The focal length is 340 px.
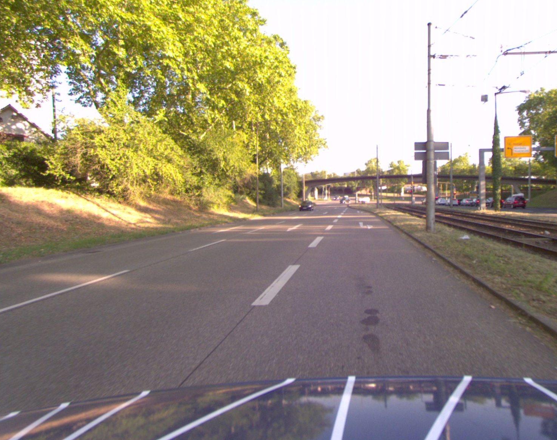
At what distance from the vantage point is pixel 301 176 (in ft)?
247

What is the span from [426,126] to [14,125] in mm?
32917

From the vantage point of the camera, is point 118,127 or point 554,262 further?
point 118,127

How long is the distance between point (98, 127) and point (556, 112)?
180 feet

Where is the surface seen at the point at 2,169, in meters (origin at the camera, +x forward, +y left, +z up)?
(23.75, 15.38, 3.01)

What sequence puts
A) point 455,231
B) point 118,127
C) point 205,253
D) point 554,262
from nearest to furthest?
point 554,262
point 205,253
point 455,231
point 118,127

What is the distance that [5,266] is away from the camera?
430 inches

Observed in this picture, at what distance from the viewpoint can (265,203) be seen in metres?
49.5

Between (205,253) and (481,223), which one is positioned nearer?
(205,253)

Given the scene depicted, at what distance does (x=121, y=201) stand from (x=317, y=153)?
53740 millimetres

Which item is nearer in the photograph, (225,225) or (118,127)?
(118,127)

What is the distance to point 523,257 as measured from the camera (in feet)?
24.4

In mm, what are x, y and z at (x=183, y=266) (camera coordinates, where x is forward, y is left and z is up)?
(9845, 2320, -1196)

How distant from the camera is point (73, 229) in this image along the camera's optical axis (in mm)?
17255

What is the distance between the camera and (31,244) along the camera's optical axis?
14131 mm

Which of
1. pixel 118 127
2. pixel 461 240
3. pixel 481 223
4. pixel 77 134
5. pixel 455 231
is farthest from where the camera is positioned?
pixel 118 127

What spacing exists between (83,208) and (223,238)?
28.3 feet

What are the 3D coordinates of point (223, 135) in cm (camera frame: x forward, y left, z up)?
(3433, 475, 812)

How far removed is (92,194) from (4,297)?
16.5 metres

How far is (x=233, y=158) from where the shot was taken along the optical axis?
103 feet

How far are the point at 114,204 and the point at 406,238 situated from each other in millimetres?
17738

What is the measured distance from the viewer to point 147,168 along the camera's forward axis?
77.1 feet

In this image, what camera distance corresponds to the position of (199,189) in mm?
31220
